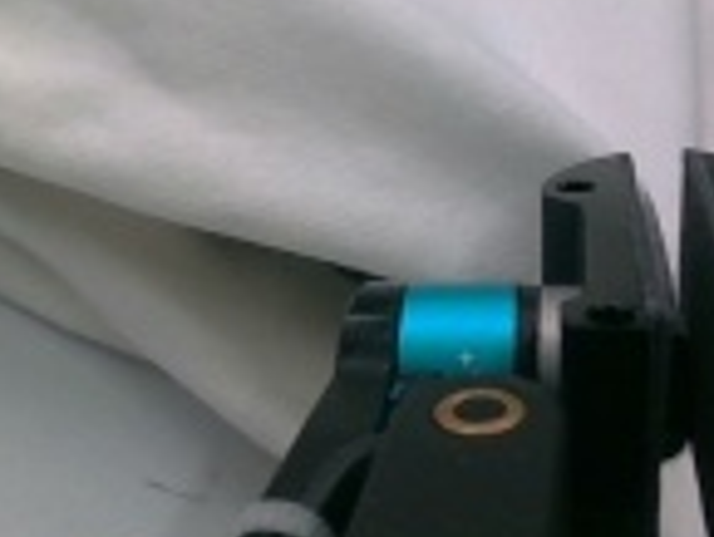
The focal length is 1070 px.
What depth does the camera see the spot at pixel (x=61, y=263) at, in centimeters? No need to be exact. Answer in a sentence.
Looking through the camera, the spot at pixel (x=61, y=263) is about 16 centimeters away.
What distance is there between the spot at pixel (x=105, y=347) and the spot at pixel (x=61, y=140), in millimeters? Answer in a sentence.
The segment joining the spot at pixel (x=105, y=347) and the spot at pixel (x=61, y=140) has a length of 48 millimeters.
